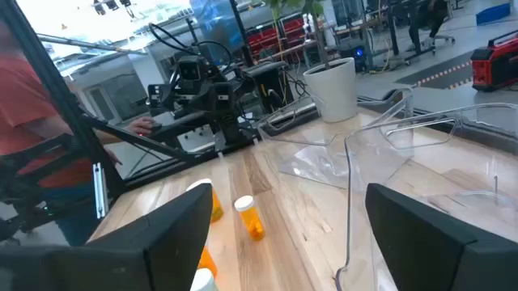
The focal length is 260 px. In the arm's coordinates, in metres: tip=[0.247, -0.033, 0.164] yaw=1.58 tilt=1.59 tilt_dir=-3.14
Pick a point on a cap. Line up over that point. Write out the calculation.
Cap: pixel (204, 279)
Spot straight below the gripper: below the image
Gap right in the image: about -0.113 m
Gap up in the image: about 0.097 m
Image right, in the arm's axes = (cos(yaw), sin(yaw)) = (cos(1.58), sin(1.58)) = (-0.009, 1.000)
Image up, in the arm's axes = (-sin(yaw), cos(yaw)) = (-1.000, -0.009)
Move = gap right * image right + gap up * image up = -0.113 * (-0.009, 1.000) + 0.097 * (-1.000, -0.009) = (-0.096, -0.114) m
New position = tip + move = (0.247, -0.033) + (-0.096, -0.114) = (0.151, -0.147) m
Distance to move = sqrt((-0.096)^2 + (-0.114)^2) = 0.149 m
Already lined up (within 0.02 m)? 0.149 >= 0.02, so no
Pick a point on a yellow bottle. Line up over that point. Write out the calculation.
Yellow bottle: pixel (244, 204)
Spot straight below the gripper: below the image
Gap right in the image: about -0.080 m
Gap up in the image: about 0.211 m
Image right, in the arm's axes = (cos(yaw), sin(yaw)) = (cos(1.58), sin(1.58)) = (-0.009, 1.000)
Image up, in the arm's axes = (-sin(yaw), cos(yaw)) = (-1.000, -0.009)
Move = gap right * image right + gap up * image up = -0.080 * (-0.009, 1.000) + 0.211 * (-1.000, -0.009) = (-0.210, -0.082) m
New position = tip + move = (0.247, -0.033) + (-0.210, -0.082) = (0.037, -0.115) m
Distance to move = sqrt((-0.210)^2 + (-0.082)^2) = 0.225 m
Already lined up (within 0.02 m)? 0.225 >= 0.02, so no
